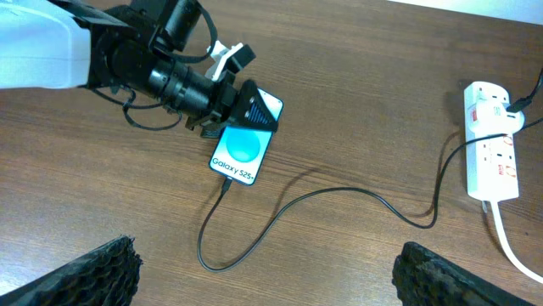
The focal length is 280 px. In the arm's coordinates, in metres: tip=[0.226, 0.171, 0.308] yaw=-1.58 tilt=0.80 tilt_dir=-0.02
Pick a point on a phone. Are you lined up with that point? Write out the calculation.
Phone: pixel (236, 161)
Where the gripper would land if it went straight down: (266, 259)
Gap right in the picture ≈ -0.047 m
Gap up in the picture ≈ 0.138 m
Picture right, in the arm's axes = (cos(yaw), sin(yaw)) = (cos(-1.58), sin(-1.58)) = (-0.009, -1.000)
Picture up, in the arm's axes = (-sin(yaw), cos(yaw)) = (1.000, -0.009)
Move = gap right · picture right + gap up · picture up = -0.047 · (-0.009, -1.000) + 0.138 · (1.000, -0.009) = (0.138, 0.046) m
Goal = tip + move = (0.226, 0.171) + (0.138, 0.046) = (0.364, 0.217) m
Distance to move = √(0.138² + 0.046²) = 0.145 m
Lined up (within 0.02 m)? 0.145 ≥ 0.02, so no
